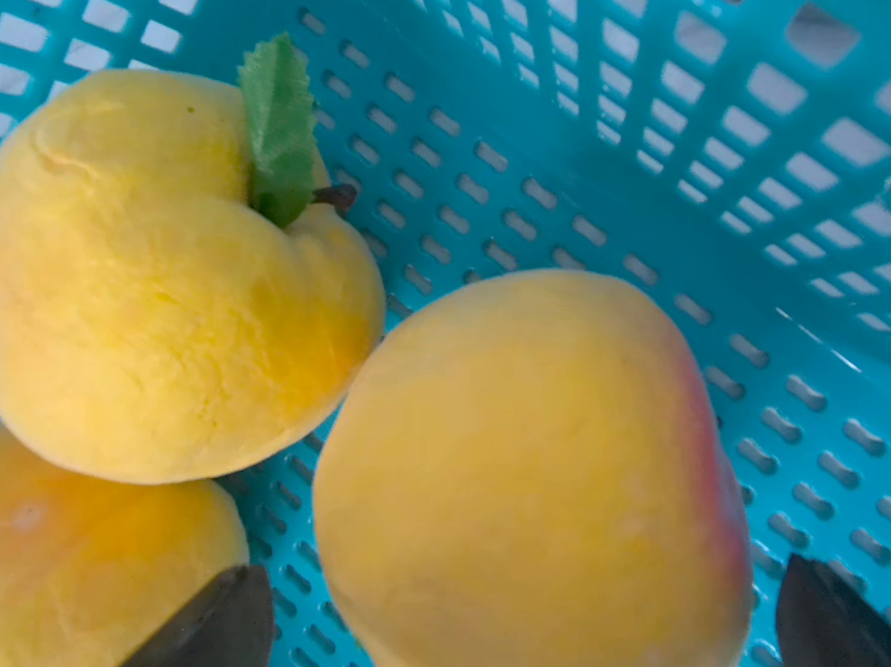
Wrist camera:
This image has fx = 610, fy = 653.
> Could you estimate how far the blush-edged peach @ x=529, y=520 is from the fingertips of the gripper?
18mm
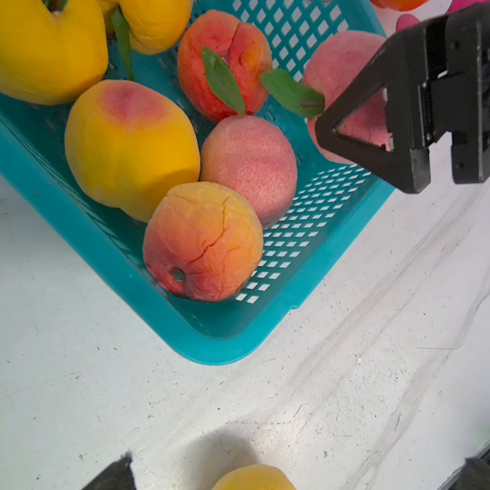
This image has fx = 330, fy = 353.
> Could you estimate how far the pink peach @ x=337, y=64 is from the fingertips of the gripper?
212mm
